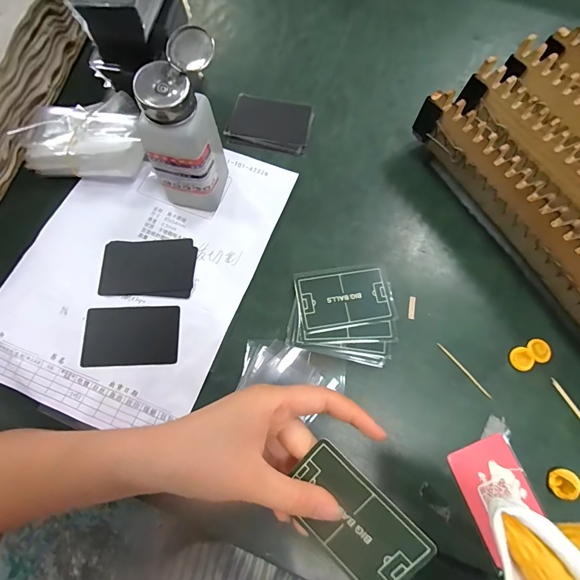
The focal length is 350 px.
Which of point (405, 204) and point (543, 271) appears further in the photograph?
point (405, 204)

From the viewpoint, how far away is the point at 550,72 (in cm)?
33.3

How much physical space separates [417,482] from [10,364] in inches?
14.25

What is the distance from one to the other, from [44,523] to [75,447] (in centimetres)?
104.0

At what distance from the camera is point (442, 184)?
1.227 ft

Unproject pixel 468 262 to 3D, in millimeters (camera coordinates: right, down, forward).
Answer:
(179, -28, 348)

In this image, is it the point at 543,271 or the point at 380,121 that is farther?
the point at 380,121

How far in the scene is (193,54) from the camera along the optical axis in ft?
0.802

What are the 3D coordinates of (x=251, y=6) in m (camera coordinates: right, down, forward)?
(-0.049, -0.363, 0.444)

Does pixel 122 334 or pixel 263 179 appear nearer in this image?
pixel 122 334

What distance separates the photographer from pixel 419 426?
298 millimetres

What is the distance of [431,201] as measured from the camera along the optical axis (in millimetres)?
368

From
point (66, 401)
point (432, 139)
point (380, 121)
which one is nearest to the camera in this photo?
point (66, 401)

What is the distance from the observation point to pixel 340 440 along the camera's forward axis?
0.969ft

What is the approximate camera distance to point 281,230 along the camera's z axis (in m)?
0.349

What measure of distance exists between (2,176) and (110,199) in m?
0.107

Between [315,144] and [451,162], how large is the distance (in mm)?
143

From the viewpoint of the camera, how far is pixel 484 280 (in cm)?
34.2

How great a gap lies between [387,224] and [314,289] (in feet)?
0.356

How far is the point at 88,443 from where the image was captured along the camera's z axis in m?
0.231

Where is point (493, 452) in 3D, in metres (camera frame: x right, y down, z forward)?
(0.173, 0.139, 0.295)

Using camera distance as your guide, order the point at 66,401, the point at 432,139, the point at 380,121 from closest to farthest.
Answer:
the point at 66,401 → the point at 432,139 → the point at 380,121

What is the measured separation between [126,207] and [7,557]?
3.709 ft
